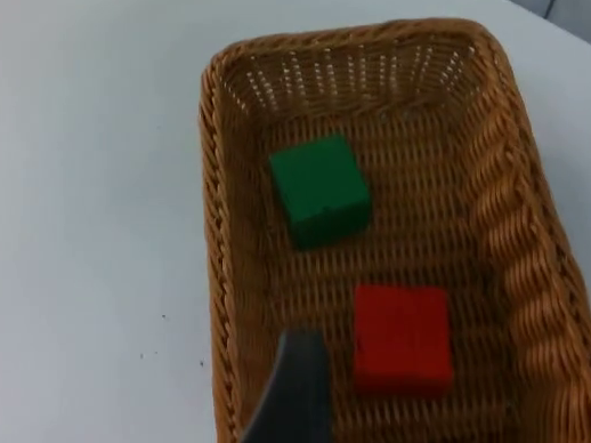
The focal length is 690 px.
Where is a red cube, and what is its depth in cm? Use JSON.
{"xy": [403, 336], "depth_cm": 36.2}
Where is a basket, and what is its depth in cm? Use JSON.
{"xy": [348, 37], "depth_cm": 45.7}
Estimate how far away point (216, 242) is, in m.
0.397
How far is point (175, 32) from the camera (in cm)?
55.3
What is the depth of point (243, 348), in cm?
37.6
